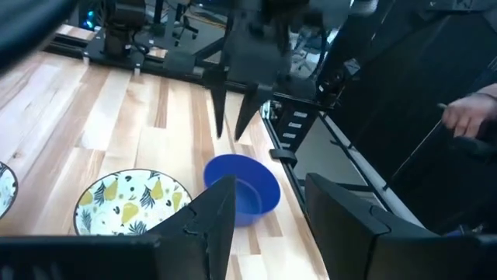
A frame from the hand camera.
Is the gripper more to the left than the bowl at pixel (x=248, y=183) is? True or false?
false
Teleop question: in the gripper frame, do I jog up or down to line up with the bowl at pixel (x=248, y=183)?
down
